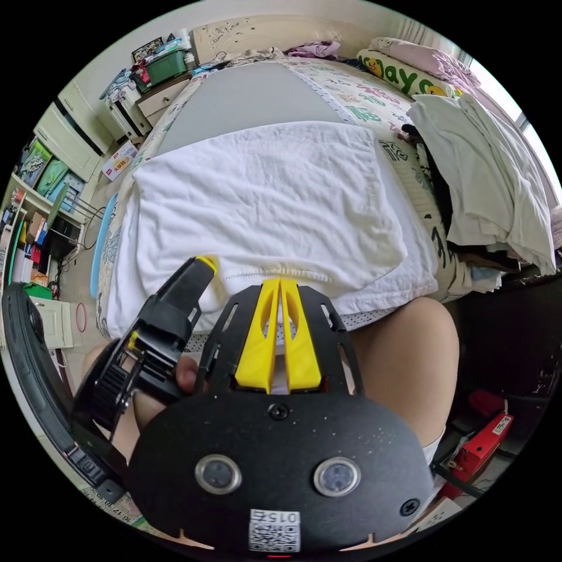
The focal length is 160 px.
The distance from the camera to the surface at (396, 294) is twenty centimetres.
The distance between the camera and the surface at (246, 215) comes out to twenty-one centimetres.
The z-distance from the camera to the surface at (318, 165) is twenty-two centimetres.
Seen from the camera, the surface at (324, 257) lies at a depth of twenty centimetres.
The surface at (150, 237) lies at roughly twenty-one centimetres from the camera.
